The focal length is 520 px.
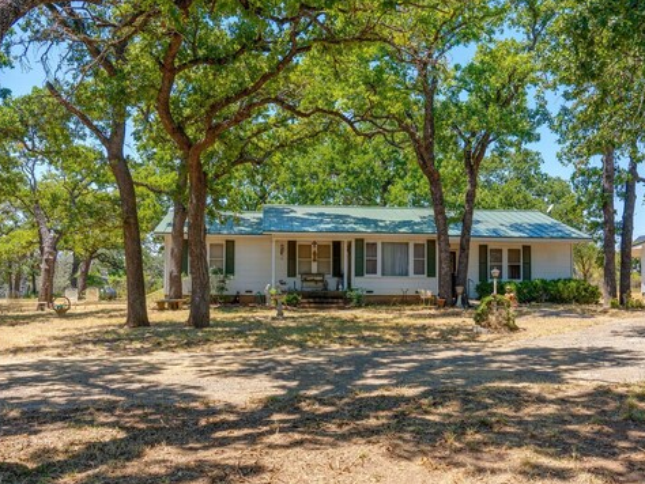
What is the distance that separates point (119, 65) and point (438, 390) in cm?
894

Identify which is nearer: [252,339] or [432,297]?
[252,339]

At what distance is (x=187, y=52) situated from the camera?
1152 cm

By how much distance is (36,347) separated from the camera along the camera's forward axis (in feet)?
34.4

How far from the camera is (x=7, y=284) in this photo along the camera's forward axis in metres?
54.0

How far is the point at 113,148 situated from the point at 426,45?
8728 millimetres

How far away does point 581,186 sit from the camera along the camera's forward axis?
1691cm

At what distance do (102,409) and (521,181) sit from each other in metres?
42.8

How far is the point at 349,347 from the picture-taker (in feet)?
31.9

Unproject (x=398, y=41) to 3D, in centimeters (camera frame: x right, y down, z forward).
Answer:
(177, -465, 1215)

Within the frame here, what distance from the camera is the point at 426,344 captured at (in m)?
10.00

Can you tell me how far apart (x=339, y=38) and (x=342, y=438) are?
26.4ft

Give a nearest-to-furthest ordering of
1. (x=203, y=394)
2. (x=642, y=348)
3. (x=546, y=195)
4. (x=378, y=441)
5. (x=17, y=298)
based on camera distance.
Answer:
(x=378, y=441) < (x=203, y=394) < (x=642, y=348) < (x=17, y=298) < (x=546, y=195)

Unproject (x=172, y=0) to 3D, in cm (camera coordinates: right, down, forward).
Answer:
(-220, -355, 797)

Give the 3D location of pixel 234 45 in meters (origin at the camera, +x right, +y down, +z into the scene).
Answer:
(-1.79, -4.05, 11.04)

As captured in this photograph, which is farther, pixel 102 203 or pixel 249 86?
pixel 102 203

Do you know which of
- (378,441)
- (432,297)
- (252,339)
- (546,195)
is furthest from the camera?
(546,195)

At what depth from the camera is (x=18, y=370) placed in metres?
7.95

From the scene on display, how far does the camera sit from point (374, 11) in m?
9.57

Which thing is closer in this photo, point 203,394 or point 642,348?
point 203,394

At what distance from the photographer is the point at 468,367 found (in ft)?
24.1

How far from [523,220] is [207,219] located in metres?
14.3

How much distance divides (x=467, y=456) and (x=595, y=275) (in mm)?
40481
